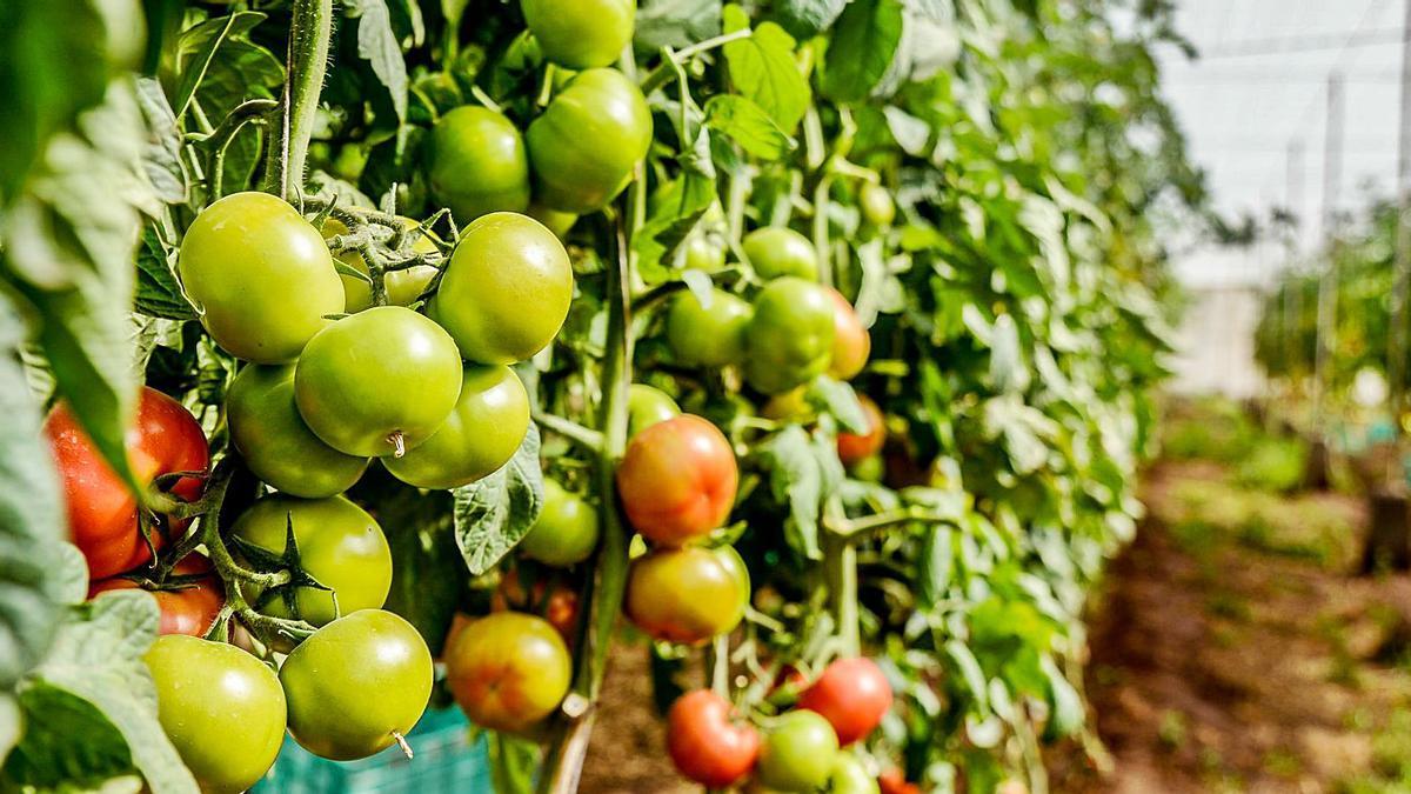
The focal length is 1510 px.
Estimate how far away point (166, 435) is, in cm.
58.9
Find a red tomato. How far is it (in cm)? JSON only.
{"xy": [108, 493], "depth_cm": 54.9}
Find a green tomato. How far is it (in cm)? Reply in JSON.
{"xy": [259, 278], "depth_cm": 56.5}
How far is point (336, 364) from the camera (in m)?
0.570
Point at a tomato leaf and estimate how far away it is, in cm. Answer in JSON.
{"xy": [108, 687], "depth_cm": 48.6}
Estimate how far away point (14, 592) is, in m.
0.405
